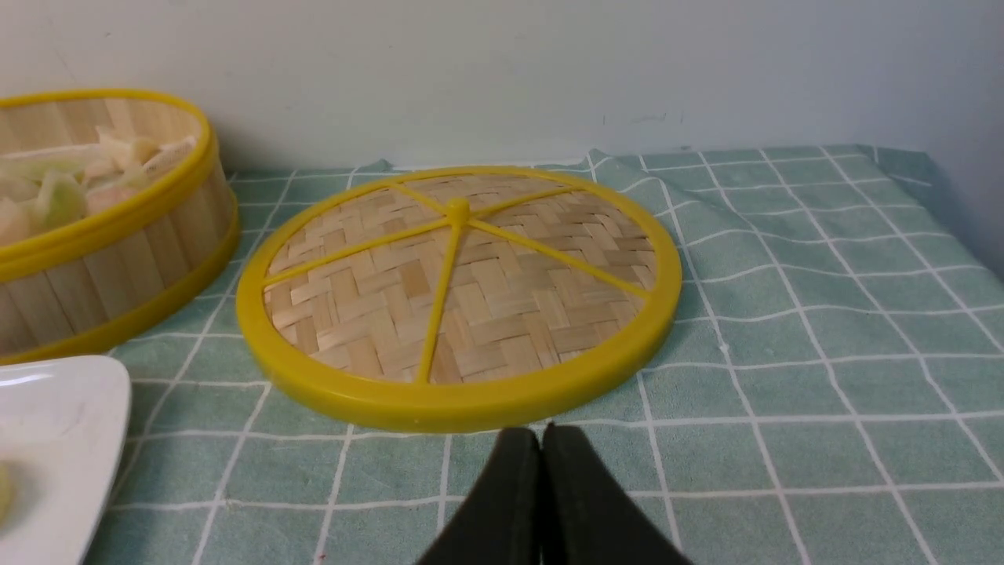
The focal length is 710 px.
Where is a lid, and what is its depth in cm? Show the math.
Position in the image: (460, 298)
Edges: (239, 317), (681, 283)
Size in pixels = √((681 - 239)² + (317 - 283)²) = 443 px
True size ≈ 24.3 cm
Depth = focal length · true size / size in pixels = 710 · 24.3 / 443 = 38.9 cm
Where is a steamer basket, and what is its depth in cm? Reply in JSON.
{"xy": [110, 259], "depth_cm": 37.9}
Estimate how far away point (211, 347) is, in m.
0.391
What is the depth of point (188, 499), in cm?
30.5
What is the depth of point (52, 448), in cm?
32.7
